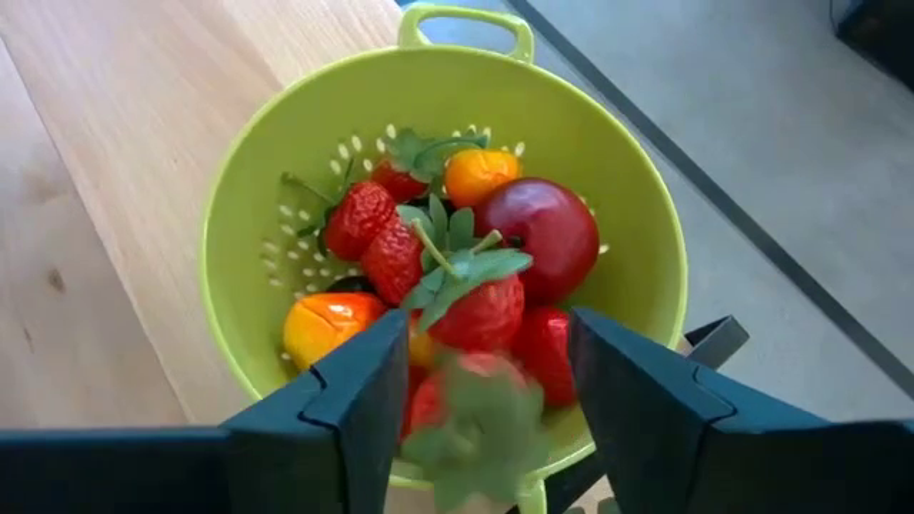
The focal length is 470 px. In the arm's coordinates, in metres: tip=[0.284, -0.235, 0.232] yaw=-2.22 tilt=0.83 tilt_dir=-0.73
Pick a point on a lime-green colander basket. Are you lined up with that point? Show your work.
Lime-green colander basket: pixel (443, 90)
Going straight down, the gripper lands at: (481, 359)
Gap right in the image ≈ -0.011 m
Gap up in the image ≈ 0.111 m
Image right, in the arm's axes = (cos(yaw), sin(yaw)) = (cos(-2.22), sin(-2.22)) = (-0.605, -0.797)
Image up, in the arm's axes = (-sin(yaw), cos(yaw)) = (0.797, -0.605)
Move = gap right × image right + gap up × image up = -0.011 × (-0.605, -0.797) + 0.111 × (0.797, -0.605) = (0.095, -0.058) m
Target = tip + move = (0.284, -0.235) + (0.095, -0.058) = (0.379, -0.293) m
Distance to move = √(0.095² + (-0.058)²) = 0.111 m
Lined up (within 0.02 m)? 0.111 ≥ 0.02, so no
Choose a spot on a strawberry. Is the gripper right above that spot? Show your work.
Strawberry: pixel (540, 340)
Going straight down, the gripper lands at: (481, 359)
Gap right in the image ≈ 0.020 m
Gap up in the image ≈ 0.009 m
Image right, in the arm's axes = (cos(yaw), sin(yaw)) = (cos(-2.22), sin(-2.22)) = (-0.605, -0.797)
Image up, in the arm's axes = (-sin(yaw), cos(yaw)) = (0.797, -0.605)
Move = gap right × image right + gap up × image up = 0.020 × (-0.605, -0.797) + 0.009 × (0.797, -0.605) = (-0.005, -0.021) m
Target = tip + move = (0.284, -0.235) + (-0.005, -0.021) = (0.279, -0.256) m
Distance to move = √((-0.005)² + (-0.021)²) = 0.022 m
Lined up (within 0.02 m)? 0.022 ≥ 0.02, so no
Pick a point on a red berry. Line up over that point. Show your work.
Red berry: pixel (360, 216)
Going straight down, the gripper lands at: (481, 359)
Gap right in the image ≈ -0.040 m
Gap up in the image ≈ 0.058 m
Image right, in the arm's axes = (cos(yaw), sin(yaw)) = (cos(-2.22), sin(-2.22)) = (-0.605, -0.797)
Image up, in the arm's axes = (-sin(yaw), cos(yaw)) = (0.797, -0.605)
Move = gap right × image right + gap up × image up = -0.040 × (-0.605, -0.797) + 0.058 × (0.797, -0.605) = (0.070, -0.003) m
Target = tip + move = (0.284, -0.235) + (0.070, -0.003) = (0.354, -0.238) m
Distance to move = √(0.070² + (-0.003)²) = 0.070 m
Lined up before moving (within 0.02 m)? 0.070 ≥ 0.02, so no
